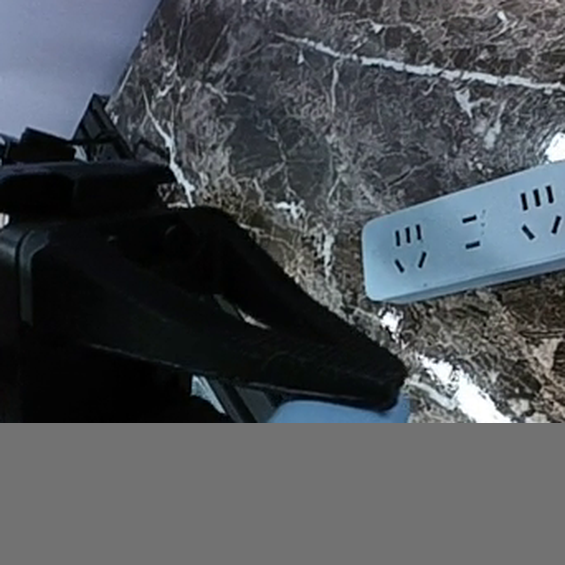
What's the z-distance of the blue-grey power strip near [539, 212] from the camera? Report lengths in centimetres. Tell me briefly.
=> That's 22.8 centimetres.
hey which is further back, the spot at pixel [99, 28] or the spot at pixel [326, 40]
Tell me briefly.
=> Looks like the spot at pixel [99, 28].
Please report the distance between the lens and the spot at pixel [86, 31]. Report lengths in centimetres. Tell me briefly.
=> I'd estimate 66.1 centimetres.
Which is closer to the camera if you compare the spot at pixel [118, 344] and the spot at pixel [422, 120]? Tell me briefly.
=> That would be the spot at pixel [118, 344].
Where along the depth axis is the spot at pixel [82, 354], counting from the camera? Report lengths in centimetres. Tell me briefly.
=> 13.2 centimetres from the camera.
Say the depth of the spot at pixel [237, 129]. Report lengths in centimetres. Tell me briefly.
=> It's roughly 45.5 centimetres from the lens.
